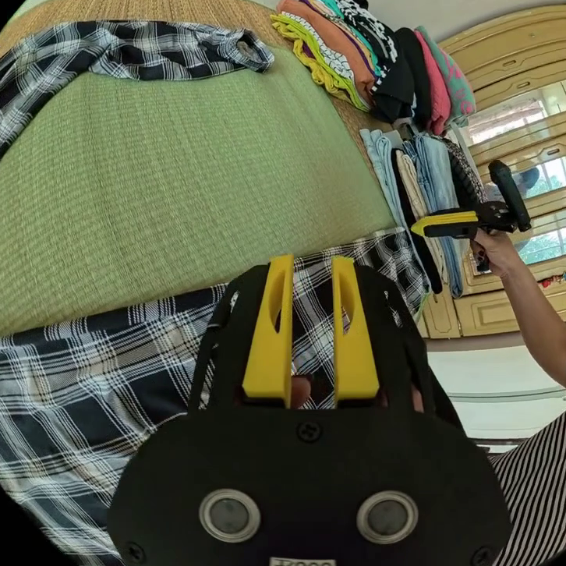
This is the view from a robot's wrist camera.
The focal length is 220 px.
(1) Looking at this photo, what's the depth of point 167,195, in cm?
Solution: Close to 22.2 centimeters.
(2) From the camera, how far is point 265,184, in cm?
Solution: Approximately 29.5 centimeters.
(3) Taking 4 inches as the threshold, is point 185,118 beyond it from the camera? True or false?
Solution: true
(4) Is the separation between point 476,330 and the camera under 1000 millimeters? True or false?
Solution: false
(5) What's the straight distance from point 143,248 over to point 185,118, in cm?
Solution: Roughly 18.6 centimeters in a straight line.
